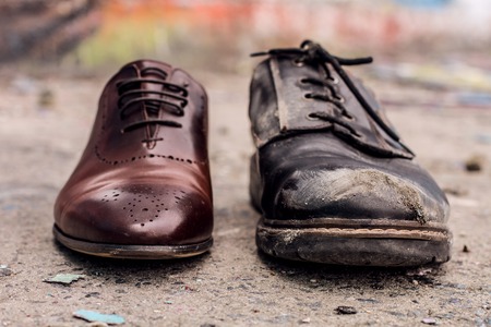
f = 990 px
Wider than 2 inches? I mean the scuffed black shoe @ (336, 169). (Y/N)
Y

Please tell me how long the shoe toe cap @ (357, 196) is. Reply in plain English.
close to 3.7 inches

Any idea how far the shoe toe cap @ (357, 196) is from the shoe sole @ (355, 242)? Reply in plain English.
roughly 1.0 inches

